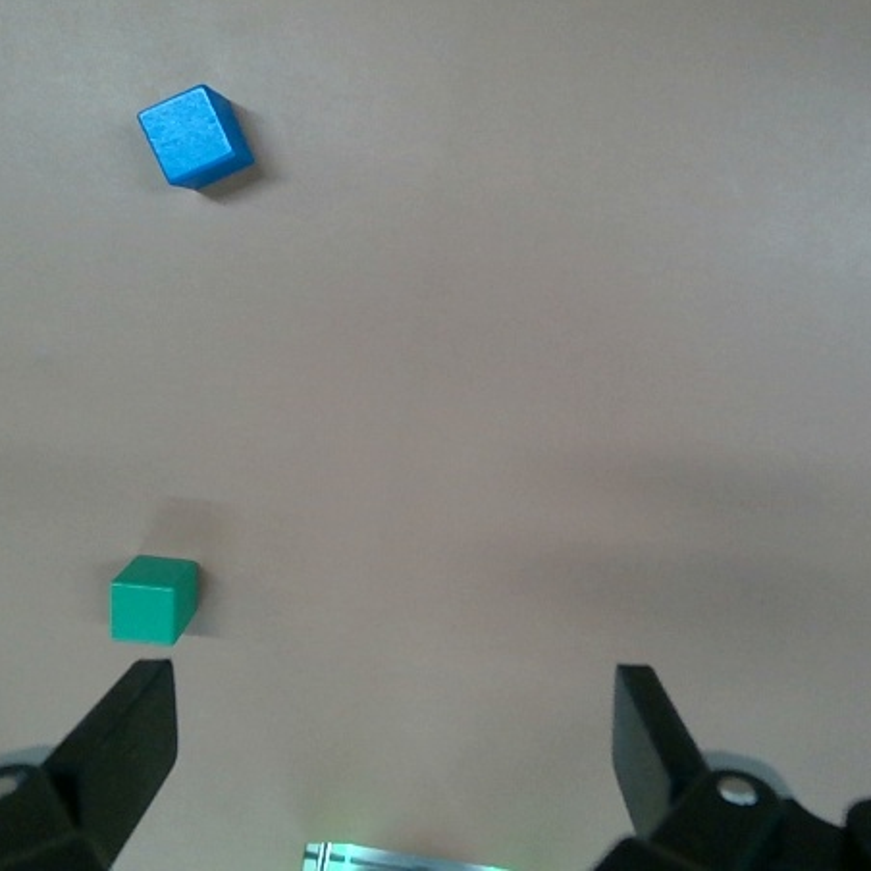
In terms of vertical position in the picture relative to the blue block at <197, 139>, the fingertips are further down.
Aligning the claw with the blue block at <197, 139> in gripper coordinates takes 6 in to the left and 8 in up.
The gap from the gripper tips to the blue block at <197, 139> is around 17 in.
